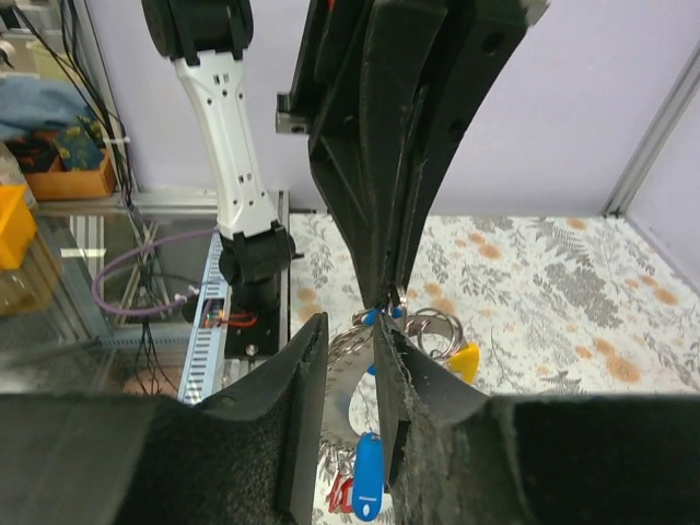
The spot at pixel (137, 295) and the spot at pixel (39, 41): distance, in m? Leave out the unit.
0.399
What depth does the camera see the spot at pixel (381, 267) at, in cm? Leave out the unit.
17.9
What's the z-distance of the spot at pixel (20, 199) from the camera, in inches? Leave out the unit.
25.2
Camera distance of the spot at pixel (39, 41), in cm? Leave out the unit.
62.0
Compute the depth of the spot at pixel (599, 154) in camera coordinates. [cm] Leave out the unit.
87.0
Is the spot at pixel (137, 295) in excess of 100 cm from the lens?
No.
